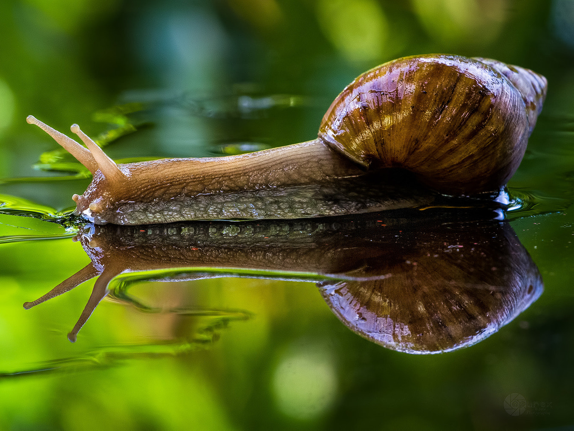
> What would you say the width of the brown striped shell at pixel (439,120) is?
0.030 metres
